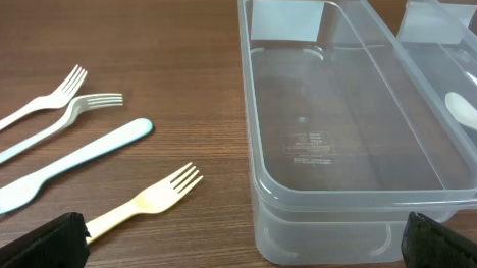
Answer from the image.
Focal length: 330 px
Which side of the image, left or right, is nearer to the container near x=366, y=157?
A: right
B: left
A
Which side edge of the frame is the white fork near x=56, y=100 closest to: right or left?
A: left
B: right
A
